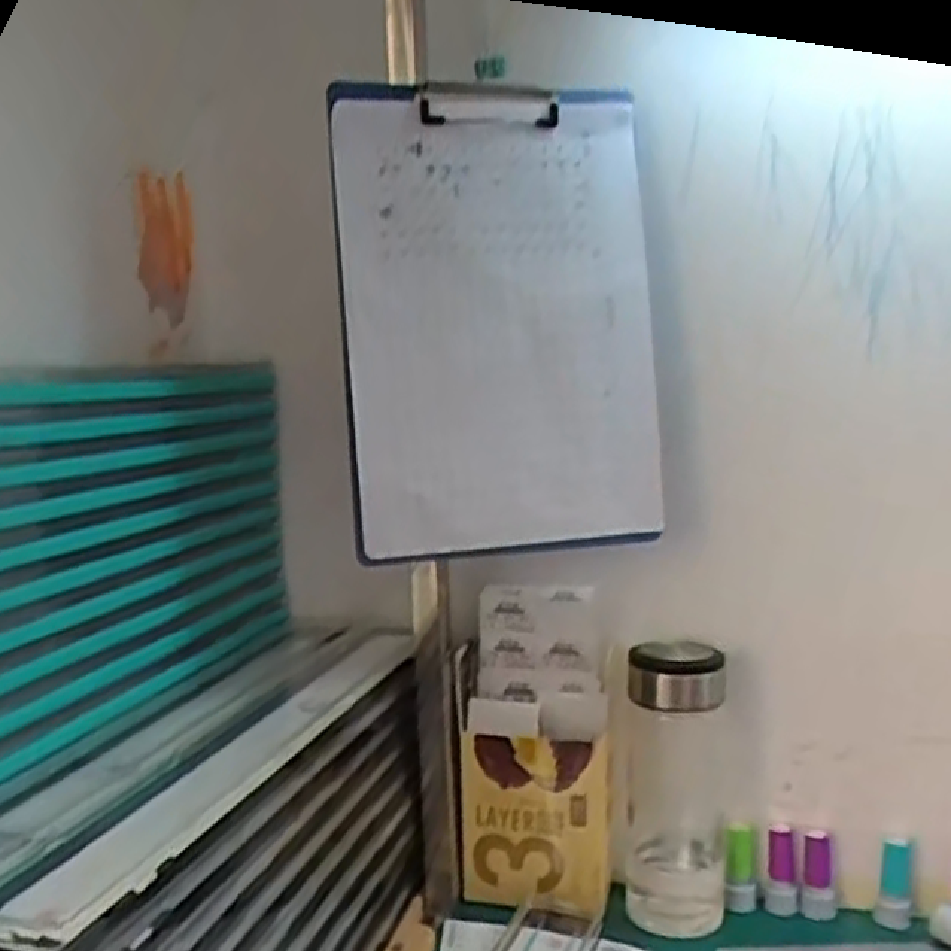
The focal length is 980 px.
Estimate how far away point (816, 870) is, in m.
0.704
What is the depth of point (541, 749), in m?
0.700
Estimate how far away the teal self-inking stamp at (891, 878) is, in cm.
69.9
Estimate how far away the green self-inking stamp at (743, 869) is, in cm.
72.3
